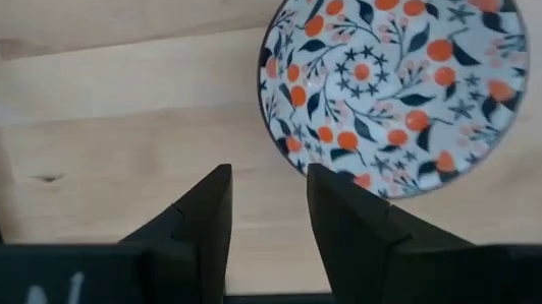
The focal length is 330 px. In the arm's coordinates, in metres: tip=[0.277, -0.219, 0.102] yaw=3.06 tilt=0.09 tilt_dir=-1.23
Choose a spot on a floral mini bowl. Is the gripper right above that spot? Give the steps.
Floral mini bowl: at (394, 64)
Where the gripper would land: (267, 133)
Error right in the picture ≈ 0.076 m
Error up in the picture ≈ 0.031 m
Picture right, in the arm's axes = (cos(yaw), sin(yaw)) = (cos(3.06), sin(3.06)) = (-0.997, 0.082)
Picture up, in the arm's axes = (-sin(yaw), cos(yaw)) = (-0.082, -0.997)
Move = error right * picture right + error up * picture up = 0.076 * (-0.997, 0.082) + 0.031 * (-0.082, -0.997) = (-0.078, -0.025) m
Target = tip + move = (0.277, -0.219) + (-0.078, -0.025) = (0.199, -0.244) m
Distance to move = sqrt((-0.078)^2 + (-0.025)^2) = 0.082 m
Lined up (within 0.02 m)? 0.082 >= 0.02, so no
